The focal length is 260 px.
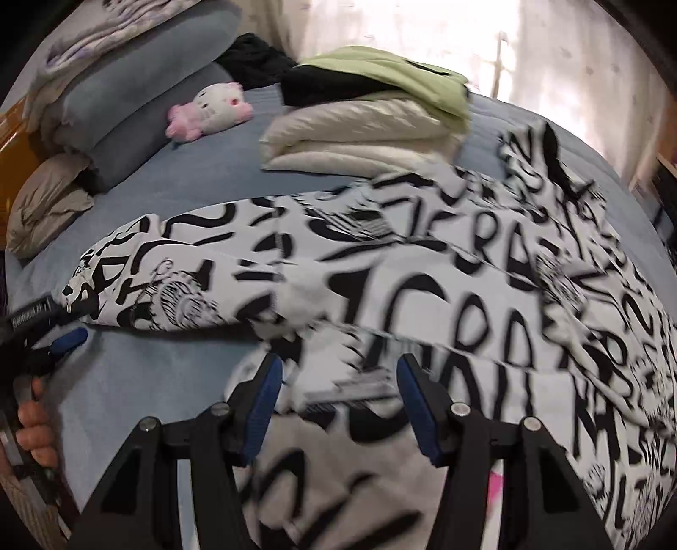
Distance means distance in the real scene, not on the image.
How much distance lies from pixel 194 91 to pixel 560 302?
87.9cm

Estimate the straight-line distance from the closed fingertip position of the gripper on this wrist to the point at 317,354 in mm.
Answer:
52

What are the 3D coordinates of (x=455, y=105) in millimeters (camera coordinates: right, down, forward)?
(138, -216, 224)

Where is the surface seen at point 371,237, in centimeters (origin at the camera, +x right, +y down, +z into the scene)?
(3.2, -4.8, 24.3)

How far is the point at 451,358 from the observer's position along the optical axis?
0.171m

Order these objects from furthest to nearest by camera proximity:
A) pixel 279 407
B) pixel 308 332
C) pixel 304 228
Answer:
pixel 304 228
pixel 308 332
pixel 279 407

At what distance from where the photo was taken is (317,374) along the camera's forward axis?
0.169 metres

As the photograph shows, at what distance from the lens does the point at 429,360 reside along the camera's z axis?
17.0 cm

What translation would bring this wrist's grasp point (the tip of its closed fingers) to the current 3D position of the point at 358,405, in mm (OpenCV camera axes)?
(12, 38, 24)

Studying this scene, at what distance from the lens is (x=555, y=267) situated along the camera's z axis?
0.734 ft

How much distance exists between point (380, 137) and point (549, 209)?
0.265 meters

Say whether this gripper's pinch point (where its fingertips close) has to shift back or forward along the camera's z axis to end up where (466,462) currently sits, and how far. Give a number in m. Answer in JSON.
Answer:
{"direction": "back", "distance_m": 0.079}

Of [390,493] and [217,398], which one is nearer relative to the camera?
[390,493]

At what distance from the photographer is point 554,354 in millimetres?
168

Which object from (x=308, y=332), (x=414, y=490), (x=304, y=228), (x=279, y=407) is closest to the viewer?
(x=414, y=490)

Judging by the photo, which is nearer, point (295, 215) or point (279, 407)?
point (279, 407)

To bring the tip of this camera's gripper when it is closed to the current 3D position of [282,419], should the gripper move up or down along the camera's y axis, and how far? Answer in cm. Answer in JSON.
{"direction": "down", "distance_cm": 4.7}

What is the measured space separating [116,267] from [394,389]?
0.965 feet

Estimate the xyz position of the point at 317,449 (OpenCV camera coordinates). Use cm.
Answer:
(-1.2, 9.7, 13.5)

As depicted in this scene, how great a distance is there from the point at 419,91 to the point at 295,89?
15.9 cm

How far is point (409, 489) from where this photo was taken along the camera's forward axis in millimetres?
115

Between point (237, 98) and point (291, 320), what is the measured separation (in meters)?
0.598

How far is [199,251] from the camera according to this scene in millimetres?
188

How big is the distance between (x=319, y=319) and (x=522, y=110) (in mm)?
1209

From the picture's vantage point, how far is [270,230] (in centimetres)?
25.6

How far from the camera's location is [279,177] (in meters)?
0.341

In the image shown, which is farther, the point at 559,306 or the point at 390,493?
the point at 559,306
